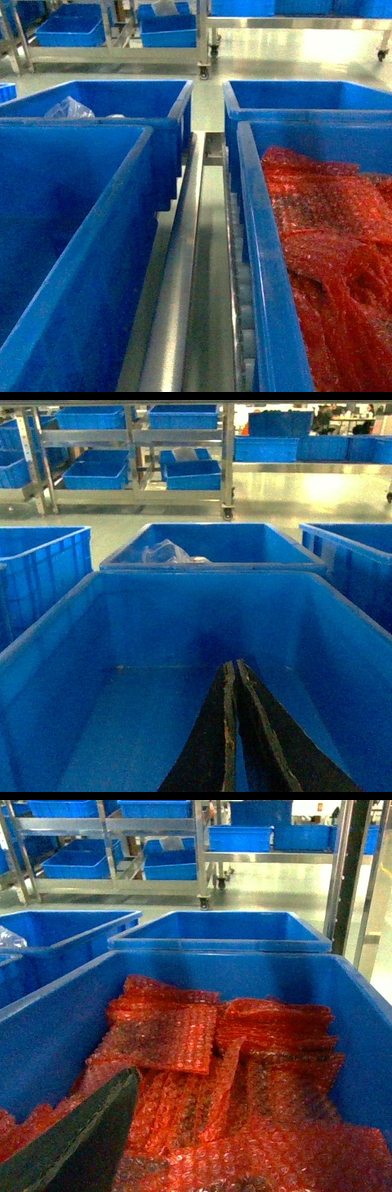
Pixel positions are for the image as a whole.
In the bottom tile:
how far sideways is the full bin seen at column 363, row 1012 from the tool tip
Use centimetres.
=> 11.5 centimeters right
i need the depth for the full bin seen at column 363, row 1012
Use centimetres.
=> 33.2 centimeters
